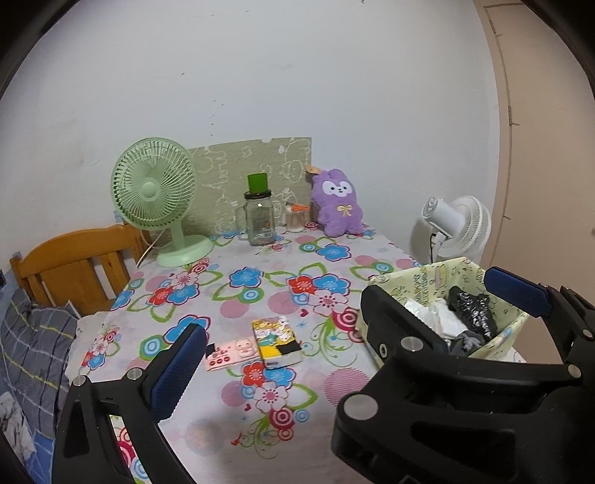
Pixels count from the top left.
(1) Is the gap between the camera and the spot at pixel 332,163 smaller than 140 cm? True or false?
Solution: True.
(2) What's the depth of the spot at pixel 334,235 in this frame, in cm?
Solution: 63.4 cm.
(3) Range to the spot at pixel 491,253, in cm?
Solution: 96.1 cm.
